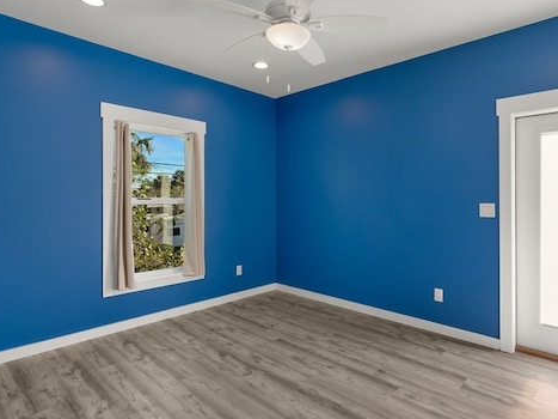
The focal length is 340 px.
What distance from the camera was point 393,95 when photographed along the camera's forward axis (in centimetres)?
360

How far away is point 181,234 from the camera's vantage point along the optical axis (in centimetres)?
426

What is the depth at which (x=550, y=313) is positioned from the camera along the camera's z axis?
8.91ft

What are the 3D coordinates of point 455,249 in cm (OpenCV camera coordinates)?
(172, 39, 317)

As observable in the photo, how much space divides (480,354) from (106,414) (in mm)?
2844

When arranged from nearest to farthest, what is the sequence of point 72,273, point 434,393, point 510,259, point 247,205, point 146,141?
point 434,393 < point 510,259 < point 72,273 < point 146,141 < point 247,205

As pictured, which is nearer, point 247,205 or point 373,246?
point 373,246

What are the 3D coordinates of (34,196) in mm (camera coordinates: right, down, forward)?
(-2071, -115, 3107)

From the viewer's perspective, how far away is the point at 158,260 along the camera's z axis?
163 inches

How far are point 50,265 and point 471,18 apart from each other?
13.5 ft

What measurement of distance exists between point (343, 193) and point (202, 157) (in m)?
1.78

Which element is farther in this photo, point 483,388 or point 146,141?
point 146,141

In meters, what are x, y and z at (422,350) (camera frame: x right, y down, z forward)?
(1.27, 1.24, 2.96)

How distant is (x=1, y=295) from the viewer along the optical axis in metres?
2.99

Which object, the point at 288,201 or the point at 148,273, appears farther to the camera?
the point at 288,201

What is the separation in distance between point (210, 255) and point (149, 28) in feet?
8.30

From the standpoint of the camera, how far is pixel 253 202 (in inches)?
189

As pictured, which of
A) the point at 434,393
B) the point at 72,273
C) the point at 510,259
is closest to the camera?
the point at 434,393

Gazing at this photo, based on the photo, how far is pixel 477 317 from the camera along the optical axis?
304 centimetres

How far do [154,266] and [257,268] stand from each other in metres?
1.37

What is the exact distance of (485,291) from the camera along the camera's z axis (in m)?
2.98

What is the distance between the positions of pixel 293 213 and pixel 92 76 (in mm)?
2808

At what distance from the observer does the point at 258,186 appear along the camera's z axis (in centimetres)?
486
